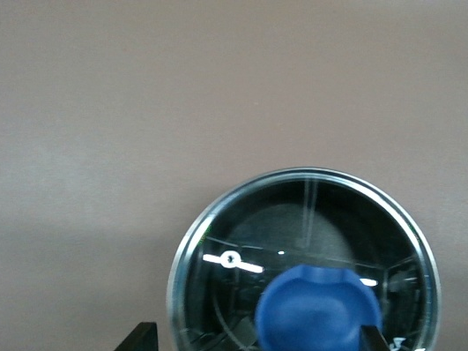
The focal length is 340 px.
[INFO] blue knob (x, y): (317, 318)
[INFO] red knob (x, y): not in view
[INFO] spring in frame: false
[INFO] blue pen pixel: blue pen not found
